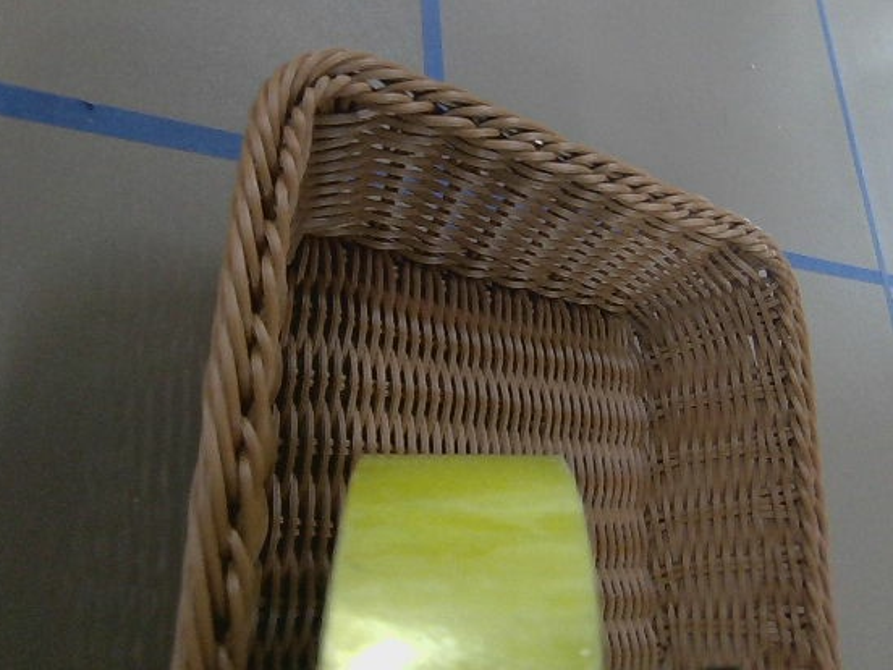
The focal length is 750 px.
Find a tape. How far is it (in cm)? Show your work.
Pixel: (465, 557)
Opposite edges: (332, 562), (594, 562)
Apparent size = 594 - 332 = 262 px
Real size ≈ 5.8 cm
Distance from the camera = focal length · real size / apparent size = 750 · 5.8 / 262 = 16.6 cm
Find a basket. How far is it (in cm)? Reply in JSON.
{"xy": [423, 183], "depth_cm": 24.5}
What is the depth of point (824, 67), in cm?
57.1
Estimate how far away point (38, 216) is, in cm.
21.1
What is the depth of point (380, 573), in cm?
16.1
